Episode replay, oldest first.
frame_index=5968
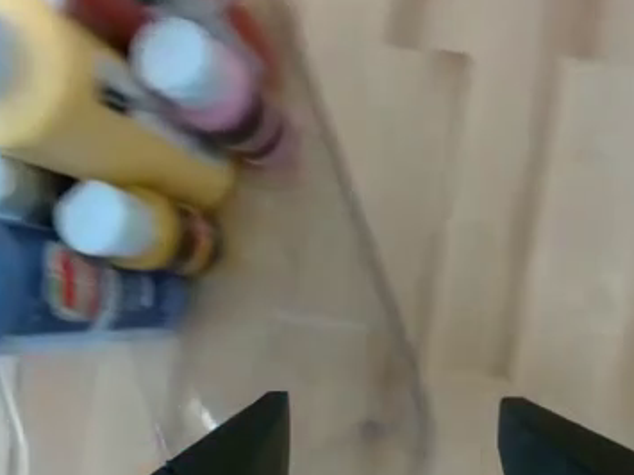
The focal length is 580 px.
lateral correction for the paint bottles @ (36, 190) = Left.
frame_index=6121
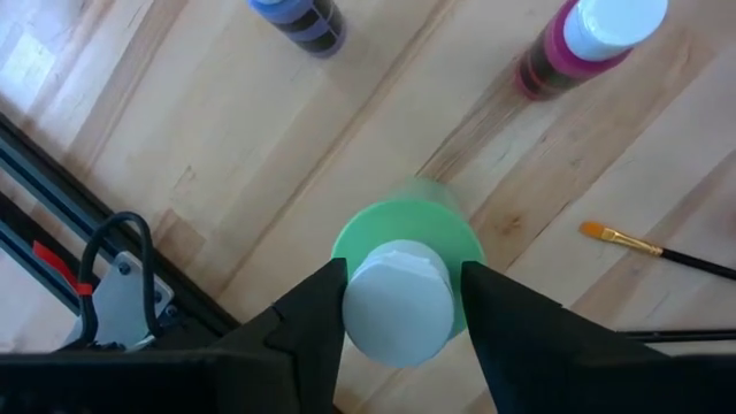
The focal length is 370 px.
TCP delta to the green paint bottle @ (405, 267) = 0.2 cm left, 1.3 cm up and 1.9 cm back.
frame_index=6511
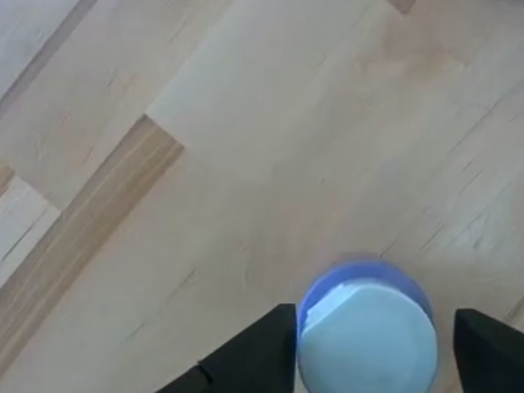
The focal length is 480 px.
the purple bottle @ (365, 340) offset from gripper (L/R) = 0.4 cm left.
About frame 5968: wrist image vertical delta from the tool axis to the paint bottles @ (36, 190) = 2.5 cm up.
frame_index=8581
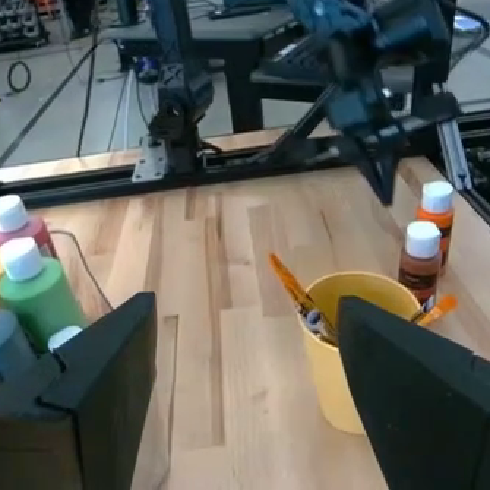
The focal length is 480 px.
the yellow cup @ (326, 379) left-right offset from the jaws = 7.6 cm right.
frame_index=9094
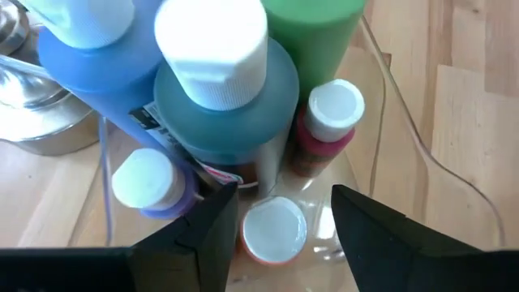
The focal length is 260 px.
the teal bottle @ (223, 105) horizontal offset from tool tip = 2.1 cm left.
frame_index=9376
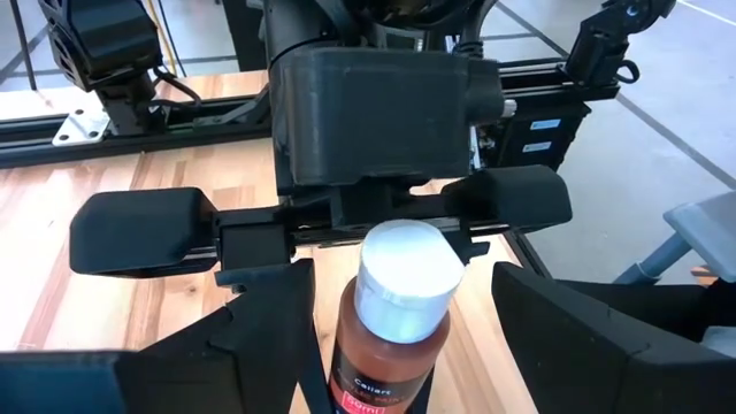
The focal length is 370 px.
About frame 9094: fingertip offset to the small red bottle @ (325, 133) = 2.2 cm right, 1.8 cm up and 3.0 cm forward.
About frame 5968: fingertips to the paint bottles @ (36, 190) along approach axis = 13.7 cm.
